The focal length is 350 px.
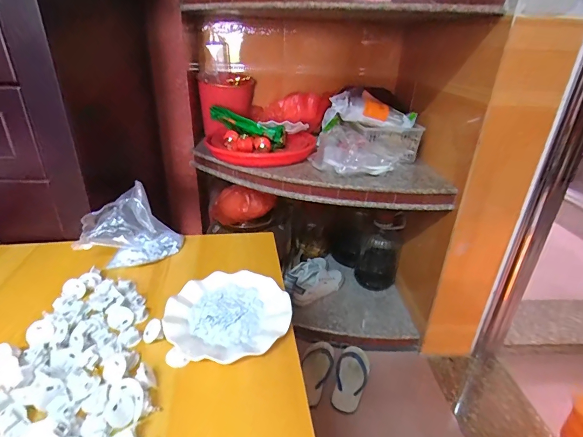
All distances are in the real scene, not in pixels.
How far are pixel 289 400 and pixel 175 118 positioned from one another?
105.4 cm

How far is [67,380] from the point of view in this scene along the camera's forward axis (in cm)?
41.7

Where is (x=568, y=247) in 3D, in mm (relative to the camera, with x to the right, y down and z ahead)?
(1293, 138, 1651)

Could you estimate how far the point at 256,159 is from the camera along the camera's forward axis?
1047 mm

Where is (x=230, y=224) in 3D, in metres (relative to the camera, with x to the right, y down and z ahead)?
(-0.222, 0.022, 1.279)

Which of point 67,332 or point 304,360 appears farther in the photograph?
point 304,360

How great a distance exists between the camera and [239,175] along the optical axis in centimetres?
107.4

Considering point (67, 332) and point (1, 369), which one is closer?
point (1, 369)

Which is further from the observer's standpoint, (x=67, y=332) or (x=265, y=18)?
(x=265, y=18)

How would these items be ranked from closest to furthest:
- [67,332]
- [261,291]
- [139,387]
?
[139,387] → [67,332] → [261,291]

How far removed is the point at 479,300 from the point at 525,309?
0.316 meters

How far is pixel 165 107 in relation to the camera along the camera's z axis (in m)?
1.208

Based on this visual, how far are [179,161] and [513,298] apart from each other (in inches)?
49.71

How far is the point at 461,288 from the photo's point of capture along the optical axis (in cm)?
119.4

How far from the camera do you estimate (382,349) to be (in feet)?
3.918

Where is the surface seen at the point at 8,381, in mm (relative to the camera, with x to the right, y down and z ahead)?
(-334, 192, 416)

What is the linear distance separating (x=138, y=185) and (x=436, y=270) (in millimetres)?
1111

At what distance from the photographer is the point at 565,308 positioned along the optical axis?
4.380 feet

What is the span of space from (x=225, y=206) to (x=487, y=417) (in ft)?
3.397

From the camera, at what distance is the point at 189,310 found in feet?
1.767

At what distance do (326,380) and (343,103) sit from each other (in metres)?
0.847

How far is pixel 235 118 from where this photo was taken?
3.827 feet

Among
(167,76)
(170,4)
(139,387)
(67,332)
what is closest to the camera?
(139,387)
